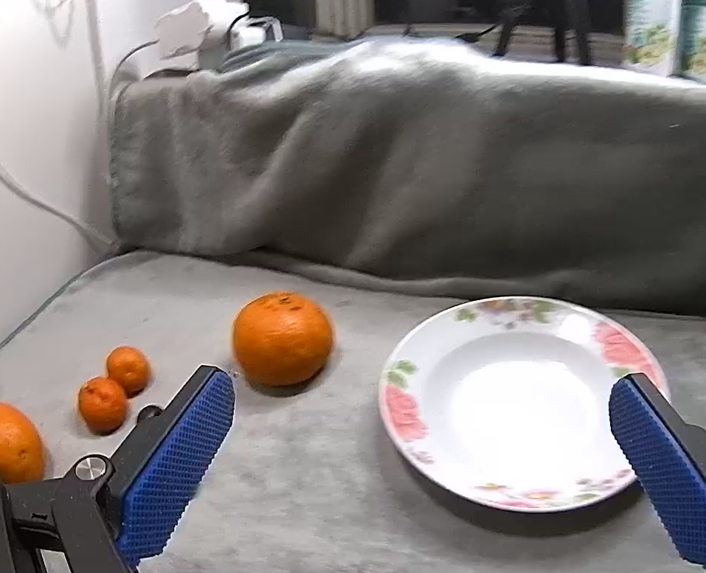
Between the surface at (550,142) and the surface at (317,9), the distance is 91.9 centimetres.
By my estimate, the surface at (486,84) is 29.8 centimetres from the camera.
The surface at (550,142) appears at a camera distance of 29.9 centimetres.
The Euclidean distance from the surface at (705,408) to the surface at (257,313) measures 32.4 centimetres.
